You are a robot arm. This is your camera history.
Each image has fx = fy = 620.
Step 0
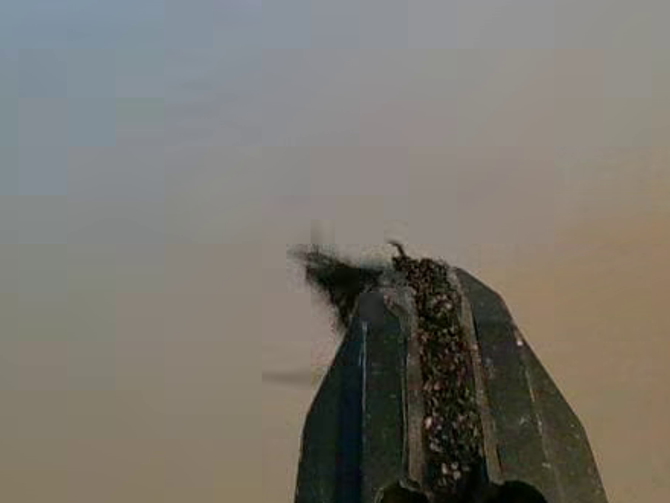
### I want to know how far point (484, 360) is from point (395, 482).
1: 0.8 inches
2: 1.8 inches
1

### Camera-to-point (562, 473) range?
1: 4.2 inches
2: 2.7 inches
2

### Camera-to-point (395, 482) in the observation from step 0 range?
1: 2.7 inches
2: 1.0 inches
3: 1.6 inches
1

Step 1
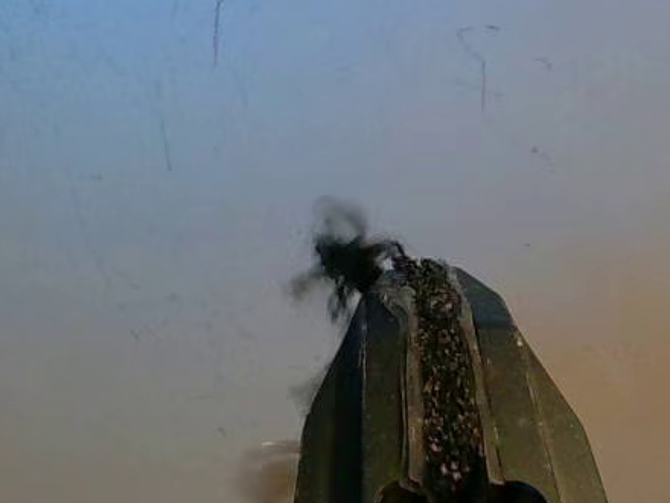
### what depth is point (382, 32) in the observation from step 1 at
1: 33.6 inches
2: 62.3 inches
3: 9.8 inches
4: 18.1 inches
3

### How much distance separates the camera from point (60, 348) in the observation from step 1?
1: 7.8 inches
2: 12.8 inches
2

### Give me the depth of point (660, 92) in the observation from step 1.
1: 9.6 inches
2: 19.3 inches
1

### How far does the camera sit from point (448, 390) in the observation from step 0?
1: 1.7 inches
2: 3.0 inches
2

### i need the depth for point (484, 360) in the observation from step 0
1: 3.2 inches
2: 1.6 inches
1

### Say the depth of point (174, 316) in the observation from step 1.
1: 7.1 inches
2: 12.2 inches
2

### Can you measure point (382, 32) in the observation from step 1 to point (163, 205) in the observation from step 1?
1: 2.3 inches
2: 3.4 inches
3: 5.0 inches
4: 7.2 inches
3

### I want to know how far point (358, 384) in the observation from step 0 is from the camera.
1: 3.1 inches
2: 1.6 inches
1

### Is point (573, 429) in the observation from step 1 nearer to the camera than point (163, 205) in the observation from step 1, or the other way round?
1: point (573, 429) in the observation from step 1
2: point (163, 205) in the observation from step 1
1

